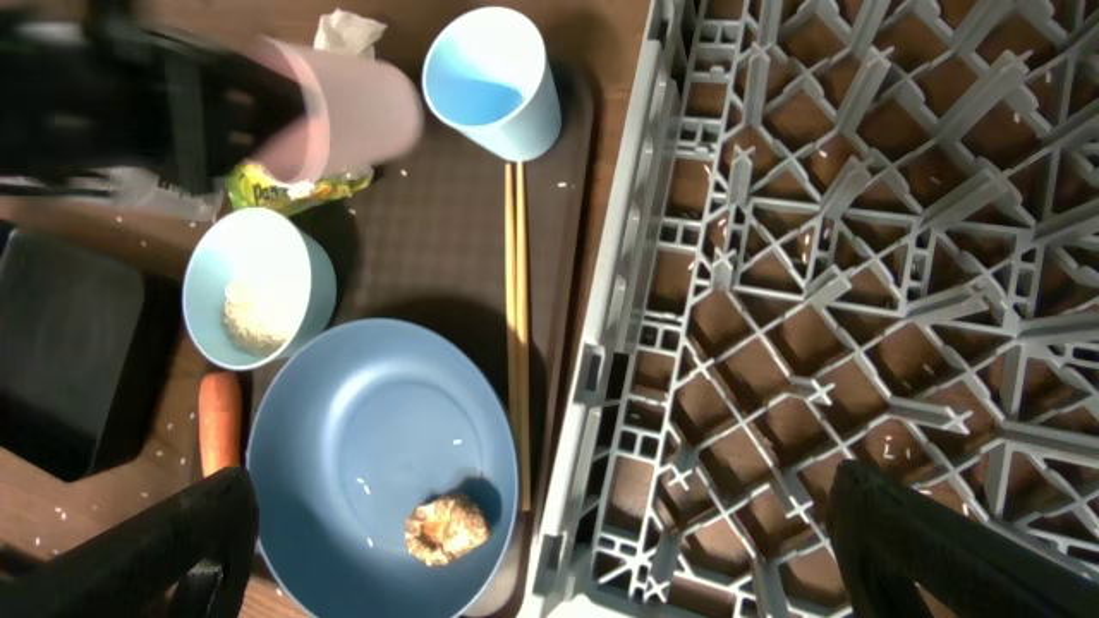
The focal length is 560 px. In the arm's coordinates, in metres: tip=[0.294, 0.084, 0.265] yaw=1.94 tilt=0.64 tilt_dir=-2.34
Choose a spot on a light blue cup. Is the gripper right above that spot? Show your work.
Light blue cup: at (253, 242)
Spot straight below the gripper: (671, 423)
Offset right in the picture ≈ -0.316 m
Offset up in the picture ≈ 0.131 m
Picture right, in the arm's axes = (cos(yaw), sin(yaw)) = (cos(1.94), sin(1.94)) = (-0.361, 0.933)
Picture up, in the arm's axes = (-sin(yaw), cos(yaw)) = (-0.933, -0.361)
Move = offset right × picture right + offset up × picture up = -0.316 × (-0.361, 0.933) + 0.131 × (-0.933, -0.361) = (-0.008, -0.342) m
Goal = tip + move = (0.294, 0.084) + (-0.008, -0.342) = (0.286, -0.258) m
Length of the move = √((-0.008)² + (-0.342)²) = 0.342 m
Lined up (within 0.02 m)? 0.342 ≥ 0.02, so no
